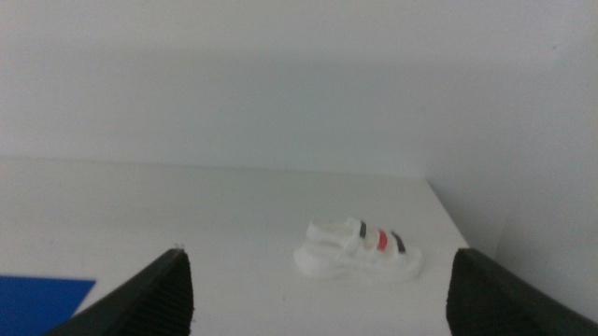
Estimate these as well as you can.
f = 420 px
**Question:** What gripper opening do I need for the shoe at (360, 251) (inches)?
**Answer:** 2.1 in

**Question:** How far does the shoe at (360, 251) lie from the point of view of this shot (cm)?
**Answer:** 40.3 cm

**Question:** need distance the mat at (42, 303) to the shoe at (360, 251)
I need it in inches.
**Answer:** 11.2 in

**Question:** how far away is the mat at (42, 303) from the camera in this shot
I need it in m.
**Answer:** 0.362 m

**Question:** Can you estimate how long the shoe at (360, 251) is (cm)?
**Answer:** 12.5 cm

